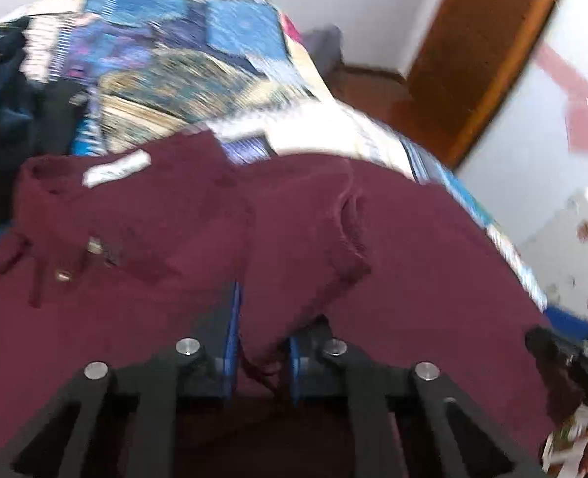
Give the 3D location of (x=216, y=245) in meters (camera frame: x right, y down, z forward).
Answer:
(-0.051, 0.004, 0.193)

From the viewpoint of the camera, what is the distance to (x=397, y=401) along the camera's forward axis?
0.07 metres

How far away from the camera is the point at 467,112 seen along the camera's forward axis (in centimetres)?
155.1

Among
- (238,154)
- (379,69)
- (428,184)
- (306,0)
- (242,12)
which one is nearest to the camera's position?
(238,154)

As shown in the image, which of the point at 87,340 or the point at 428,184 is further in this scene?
the point at 428,184

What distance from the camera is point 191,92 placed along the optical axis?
0.895 feet

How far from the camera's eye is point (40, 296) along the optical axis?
157 millimetres

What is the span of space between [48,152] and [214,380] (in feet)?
0.98

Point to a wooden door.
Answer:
(492, 19)

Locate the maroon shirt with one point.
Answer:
[296, 250]

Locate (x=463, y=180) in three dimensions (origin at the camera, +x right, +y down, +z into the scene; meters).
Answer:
(0.776, -0.246, 1.196)

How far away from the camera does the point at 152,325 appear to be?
0.16 m

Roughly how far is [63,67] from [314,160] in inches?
16.54

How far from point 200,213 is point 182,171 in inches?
1.74

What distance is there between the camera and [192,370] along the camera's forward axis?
0.239 ft

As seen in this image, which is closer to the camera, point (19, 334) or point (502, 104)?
point (19, 334)

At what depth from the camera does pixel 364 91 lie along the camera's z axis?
172.0 centimetres

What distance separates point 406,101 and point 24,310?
7.207 ft

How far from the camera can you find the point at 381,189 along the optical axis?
246mm
